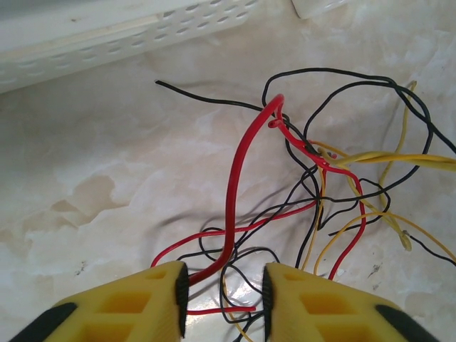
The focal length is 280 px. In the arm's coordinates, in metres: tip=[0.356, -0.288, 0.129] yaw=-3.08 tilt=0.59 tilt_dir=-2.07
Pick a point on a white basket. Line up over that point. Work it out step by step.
White basket: pixel (54, 40)
Spot straight below the gripper: (172, 227)
Error right in the picture ≈ -0.061 m
Error up in the picture ≈ 0.088 m
Picture right, in the arm's axes = (cos(yaw), sin(yaw)) = (cos(-3.08), sin(-3.08)) = (-0.998, -0.062)
Picture up, in the arm's axes = (-sin(yaw), cos(yaw)) = (0.062, -0.998)
Move = error right × picture right + error up × picture up = -0.061 × (-0.998, -0.062) + 0.088 × (0.062, -0.998) = (0.066, -0.084) m
Target = tip + move = (0.356, -0.288) + (0.066, -0.084) = (0.422, -0.372) m
Length of the move = √(0.066² + (-0.084)²) = 0.107 m
Lined up before the move (within 0.02 m)? 0.107 ≥ 0.02, so no
